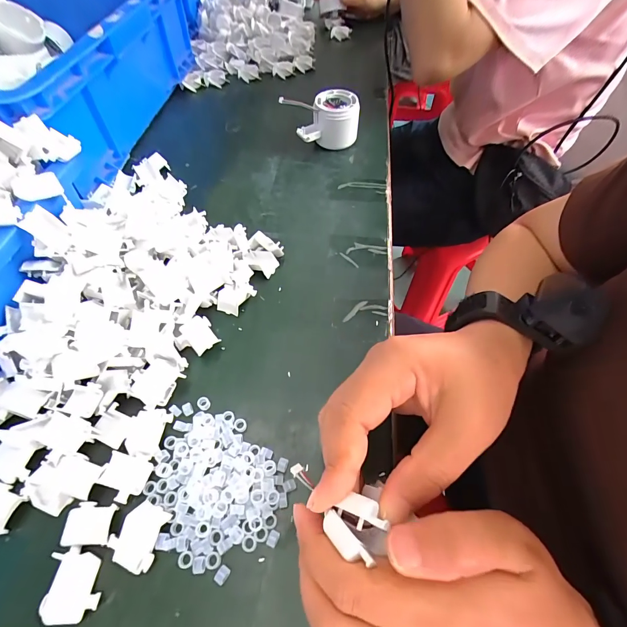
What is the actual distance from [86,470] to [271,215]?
0.943 feet

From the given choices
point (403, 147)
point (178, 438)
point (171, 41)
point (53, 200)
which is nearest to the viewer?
point (178, 438)

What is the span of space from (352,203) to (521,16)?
32.1 centimetres

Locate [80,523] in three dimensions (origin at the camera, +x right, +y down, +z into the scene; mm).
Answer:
(-145, 131, 211)

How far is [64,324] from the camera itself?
0.25 m

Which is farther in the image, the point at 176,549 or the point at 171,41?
the point at 171,41

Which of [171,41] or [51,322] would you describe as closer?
[51,322]

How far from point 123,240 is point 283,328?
15.6 cm

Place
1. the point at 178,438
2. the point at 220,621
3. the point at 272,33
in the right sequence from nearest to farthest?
the point at 220,621 < the point at 178,438 < the point at 272,33

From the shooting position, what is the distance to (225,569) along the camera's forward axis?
202 mm

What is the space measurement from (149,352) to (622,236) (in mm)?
345

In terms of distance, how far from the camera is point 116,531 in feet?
0.69

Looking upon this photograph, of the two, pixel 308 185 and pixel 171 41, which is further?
pixel 171 41

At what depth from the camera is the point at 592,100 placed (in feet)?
1.82

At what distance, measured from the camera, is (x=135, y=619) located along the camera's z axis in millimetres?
191

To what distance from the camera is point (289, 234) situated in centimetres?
36.6

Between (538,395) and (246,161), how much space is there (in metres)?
0.40

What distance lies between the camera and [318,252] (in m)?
0.35

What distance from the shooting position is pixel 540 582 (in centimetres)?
13.8

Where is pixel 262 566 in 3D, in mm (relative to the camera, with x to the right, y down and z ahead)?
(-31, 153, 205)

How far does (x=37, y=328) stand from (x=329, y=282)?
0.23 metres

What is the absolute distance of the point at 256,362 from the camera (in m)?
0.28

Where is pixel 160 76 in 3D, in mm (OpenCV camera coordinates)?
(-224, -348, 497)
